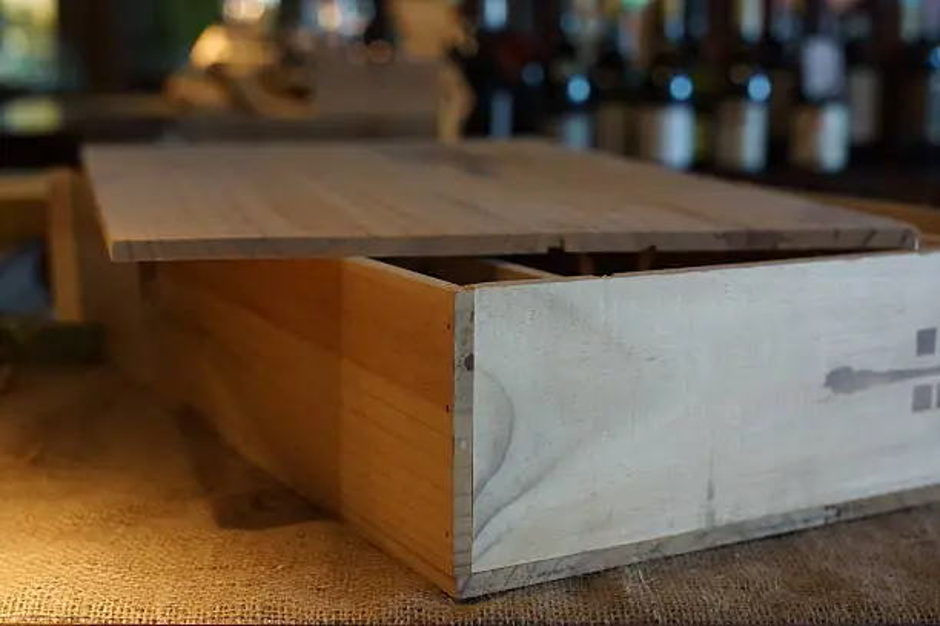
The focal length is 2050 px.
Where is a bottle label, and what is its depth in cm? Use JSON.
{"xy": [865, 105], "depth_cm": 262.5}
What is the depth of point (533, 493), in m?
1.01
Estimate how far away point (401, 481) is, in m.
1.03
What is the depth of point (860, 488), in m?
1.11
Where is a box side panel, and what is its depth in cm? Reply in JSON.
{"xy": [326, 387], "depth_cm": 109.7}
